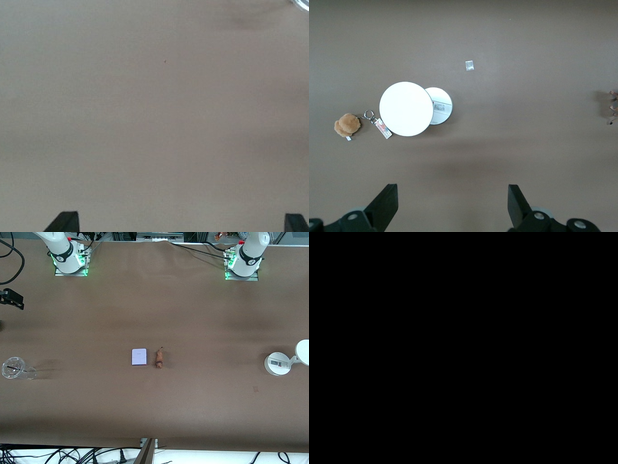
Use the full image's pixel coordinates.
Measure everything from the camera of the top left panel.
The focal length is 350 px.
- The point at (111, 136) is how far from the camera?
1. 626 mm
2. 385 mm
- 1. 626 mm
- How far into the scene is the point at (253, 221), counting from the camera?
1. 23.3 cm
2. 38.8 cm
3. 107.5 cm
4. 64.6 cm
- 4. 64.6 cm
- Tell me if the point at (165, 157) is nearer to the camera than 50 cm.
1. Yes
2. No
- 2. No
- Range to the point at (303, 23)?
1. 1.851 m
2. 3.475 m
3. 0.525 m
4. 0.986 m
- 3. 0.525 m
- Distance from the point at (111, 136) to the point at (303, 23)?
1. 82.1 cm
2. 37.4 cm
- 2. 37.4 cm
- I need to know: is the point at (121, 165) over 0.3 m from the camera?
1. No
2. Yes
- 2. Yes
